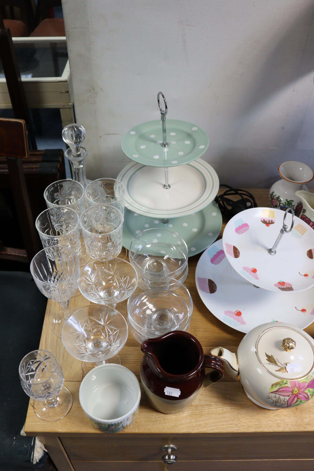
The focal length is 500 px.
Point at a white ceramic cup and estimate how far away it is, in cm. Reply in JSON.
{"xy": [110, 397], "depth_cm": 82.7}
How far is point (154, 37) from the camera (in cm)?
98.7
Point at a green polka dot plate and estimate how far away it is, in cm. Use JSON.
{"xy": [182, 226], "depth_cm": 107.4}
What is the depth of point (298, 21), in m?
0.963
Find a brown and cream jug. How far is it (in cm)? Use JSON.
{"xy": [176, 371], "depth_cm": 81.9}
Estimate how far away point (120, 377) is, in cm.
83.4
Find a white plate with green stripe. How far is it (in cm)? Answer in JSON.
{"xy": [171, 199], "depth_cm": 102.1}
